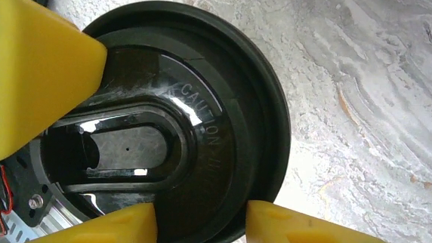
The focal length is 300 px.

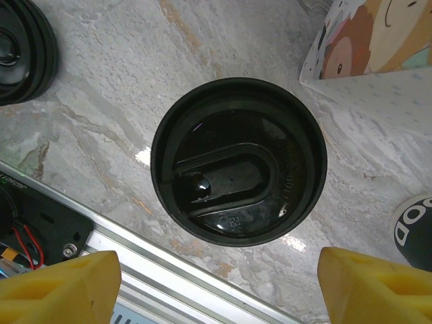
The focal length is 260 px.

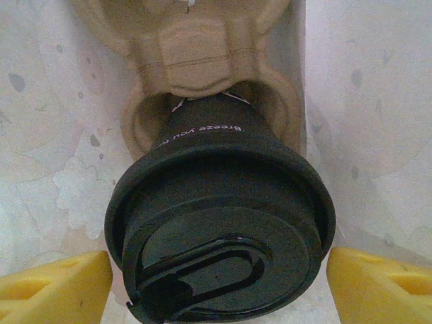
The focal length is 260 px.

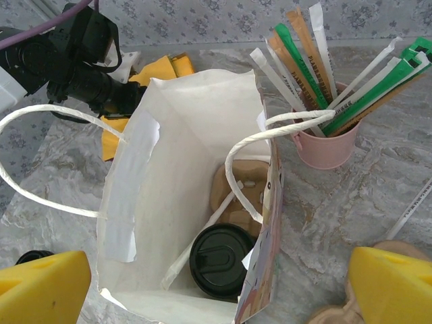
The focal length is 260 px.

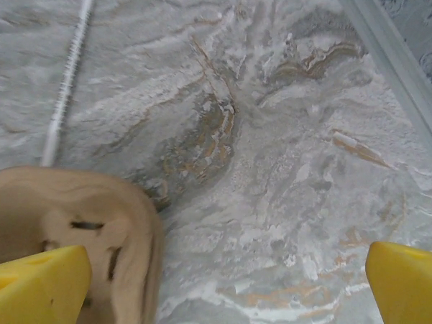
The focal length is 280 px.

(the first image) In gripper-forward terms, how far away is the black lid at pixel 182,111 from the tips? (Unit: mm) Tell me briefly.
About 10 millimeters, forward only.
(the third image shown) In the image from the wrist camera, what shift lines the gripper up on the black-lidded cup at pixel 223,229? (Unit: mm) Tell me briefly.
Approximately 1 millimeter to the right and 22 millimeters up.
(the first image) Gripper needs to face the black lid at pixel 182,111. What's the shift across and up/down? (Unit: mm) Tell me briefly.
Roughly 6 millimeters to the left and 32 millimeters up.
